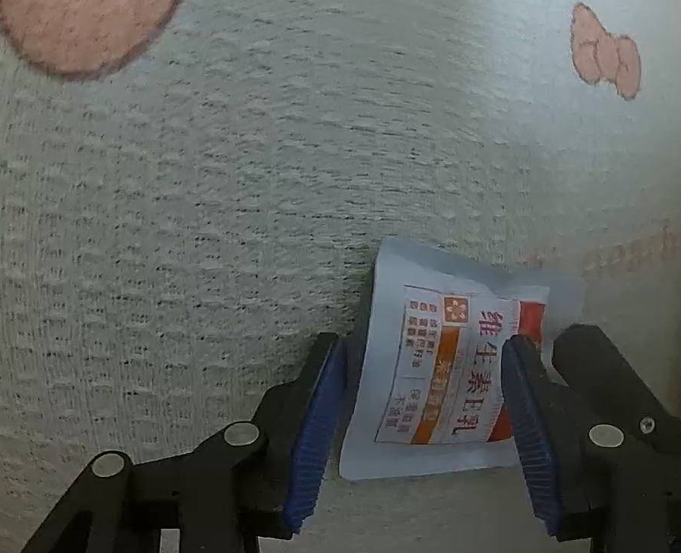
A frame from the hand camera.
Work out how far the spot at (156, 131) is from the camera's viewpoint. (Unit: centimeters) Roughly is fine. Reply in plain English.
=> In camera coordinates, the spot at (156, 131) has a depth of 11 cm.
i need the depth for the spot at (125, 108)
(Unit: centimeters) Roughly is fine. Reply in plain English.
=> The distance between the lens and the spot at (125, 108) is 10 cm.
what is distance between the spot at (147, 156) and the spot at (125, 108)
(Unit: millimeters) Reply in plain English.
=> The distance from the spot at (147, 156) to the spot at (125, 108) is 14 mm.
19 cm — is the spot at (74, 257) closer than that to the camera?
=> Yes
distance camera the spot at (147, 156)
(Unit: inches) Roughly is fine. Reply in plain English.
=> The camera sees the spot at (147, 156) at a depth of 4 in.
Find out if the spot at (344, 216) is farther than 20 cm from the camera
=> No
